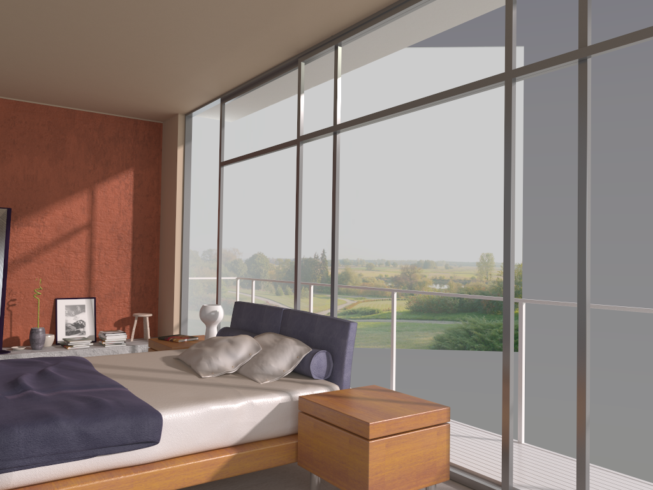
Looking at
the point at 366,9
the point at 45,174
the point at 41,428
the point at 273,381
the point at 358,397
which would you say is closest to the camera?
the point at 41,428

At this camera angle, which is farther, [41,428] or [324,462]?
[324,462]

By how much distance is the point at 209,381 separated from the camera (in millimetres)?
3531

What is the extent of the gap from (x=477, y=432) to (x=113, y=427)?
8.79 feet

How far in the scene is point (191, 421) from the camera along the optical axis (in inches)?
115

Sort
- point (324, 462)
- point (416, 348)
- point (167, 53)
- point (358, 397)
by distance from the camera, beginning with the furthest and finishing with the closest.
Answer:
1. point (416, 348)
2. point (167, 53)
3. point (358, 397)
4. point (324, 462)

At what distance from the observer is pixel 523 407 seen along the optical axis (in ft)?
13.0

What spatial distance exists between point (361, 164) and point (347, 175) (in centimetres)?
75

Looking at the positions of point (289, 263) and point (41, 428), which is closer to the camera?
point (41, 428)

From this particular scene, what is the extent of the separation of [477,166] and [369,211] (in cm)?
485

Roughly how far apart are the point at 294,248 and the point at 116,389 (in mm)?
20864

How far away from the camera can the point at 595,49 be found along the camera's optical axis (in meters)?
2.78

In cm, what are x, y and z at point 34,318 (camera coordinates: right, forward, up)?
(-346, 670, -87)

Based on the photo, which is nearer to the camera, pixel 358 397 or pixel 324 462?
pixel 324 462

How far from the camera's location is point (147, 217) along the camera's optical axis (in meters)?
7.49

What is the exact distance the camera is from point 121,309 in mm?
7284

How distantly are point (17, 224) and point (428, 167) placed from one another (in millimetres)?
19108

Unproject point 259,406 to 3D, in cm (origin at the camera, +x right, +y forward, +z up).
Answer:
(-37, 317, -90)

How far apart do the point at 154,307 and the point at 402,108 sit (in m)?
4.92

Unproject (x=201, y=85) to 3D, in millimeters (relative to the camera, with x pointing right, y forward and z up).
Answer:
(-1316, 5968, 1686)

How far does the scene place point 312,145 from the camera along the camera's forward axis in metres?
24.1

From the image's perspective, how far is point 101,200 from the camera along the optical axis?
7.15 m

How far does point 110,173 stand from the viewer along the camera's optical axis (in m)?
7.23
